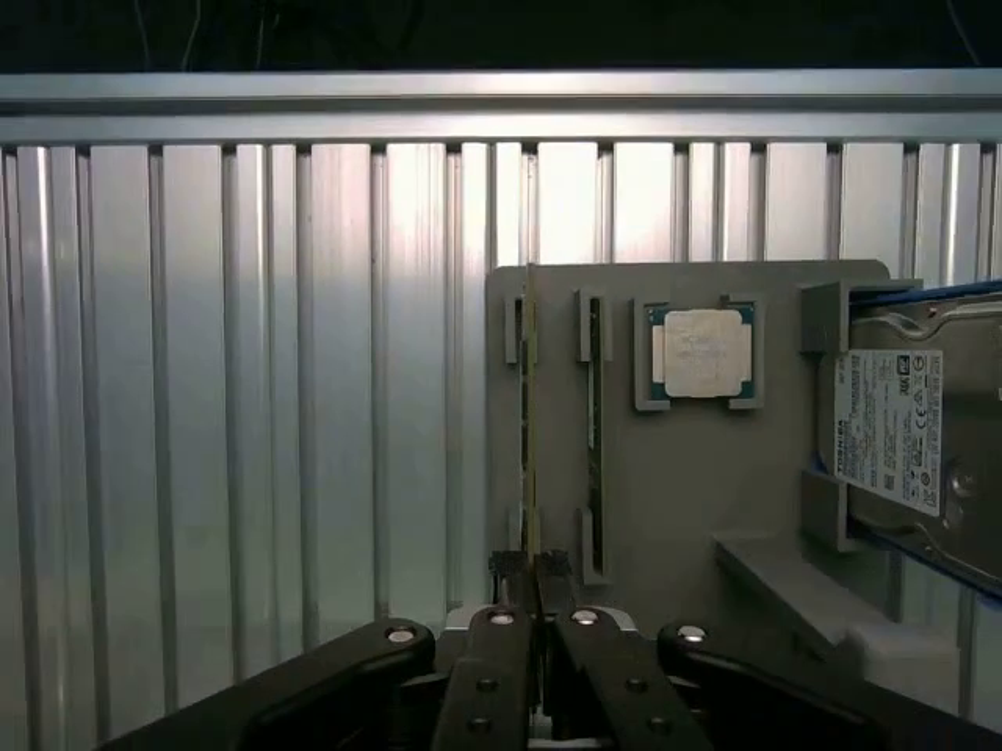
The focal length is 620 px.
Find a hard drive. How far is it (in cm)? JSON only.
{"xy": [901, 431], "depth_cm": 24.2}
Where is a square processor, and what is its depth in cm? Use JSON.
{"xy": [700, 352], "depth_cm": 30.2}
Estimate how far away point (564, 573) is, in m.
0.141
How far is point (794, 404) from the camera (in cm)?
31.4
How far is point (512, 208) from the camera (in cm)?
32.3
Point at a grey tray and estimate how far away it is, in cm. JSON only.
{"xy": [658, 518], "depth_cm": 31.9}
